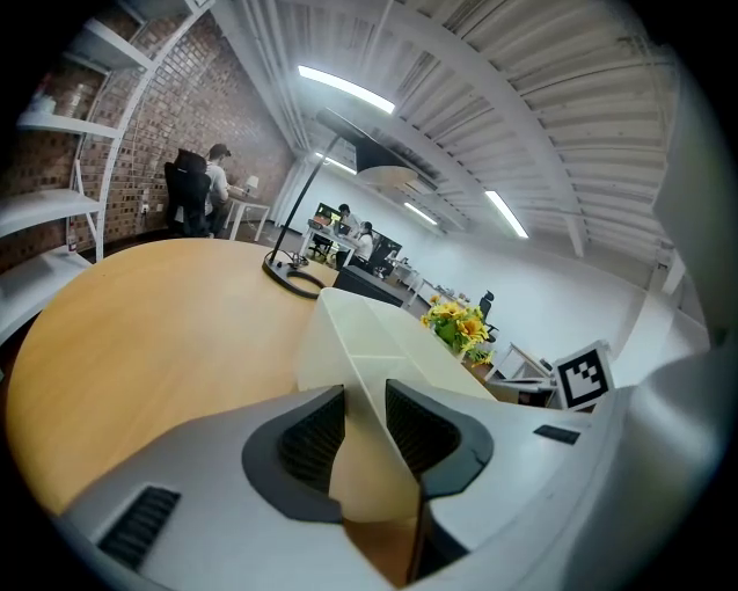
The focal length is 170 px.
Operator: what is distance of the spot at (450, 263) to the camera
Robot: 5.22 m
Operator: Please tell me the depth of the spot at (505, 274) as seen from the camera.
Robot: 3.55 m
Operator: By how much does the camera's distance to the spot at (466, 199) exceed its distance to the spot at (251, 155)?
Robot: 1.13 m
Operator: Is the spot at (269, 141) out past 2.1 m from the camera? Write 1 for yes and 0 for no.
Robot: 1
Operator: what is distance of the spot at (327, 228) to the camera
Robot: 2.66 m
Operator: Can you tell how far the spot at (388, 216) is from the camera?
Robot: 5.75 m
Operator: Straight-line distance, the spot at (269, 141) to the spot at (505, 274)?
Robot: 6.40 m
